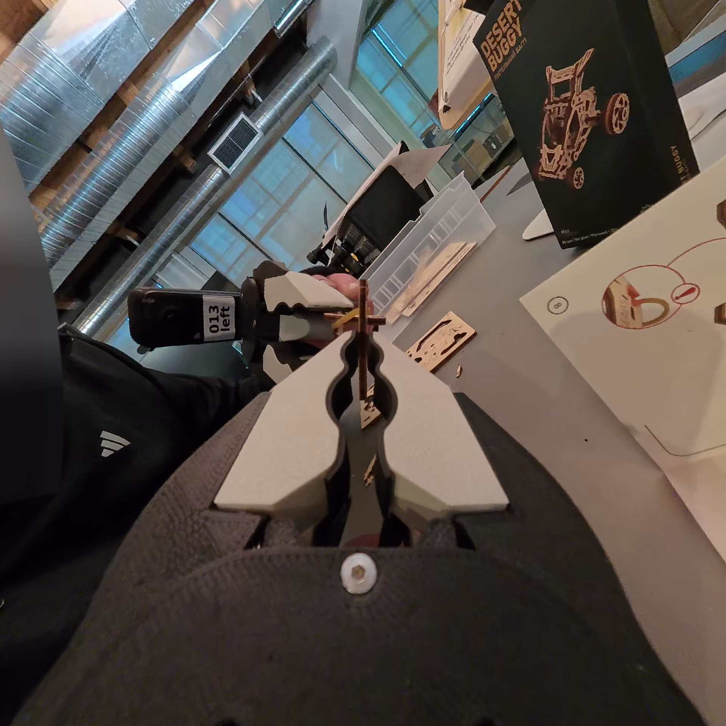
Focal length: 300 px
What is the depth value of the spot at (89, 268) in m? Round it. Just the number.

3.9

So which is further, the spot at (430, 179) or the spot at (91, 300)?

spot at (430, 179)

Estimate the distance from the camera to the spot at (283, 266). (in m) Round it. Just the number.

0.2

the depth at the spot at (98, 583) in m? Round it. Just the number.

0.2

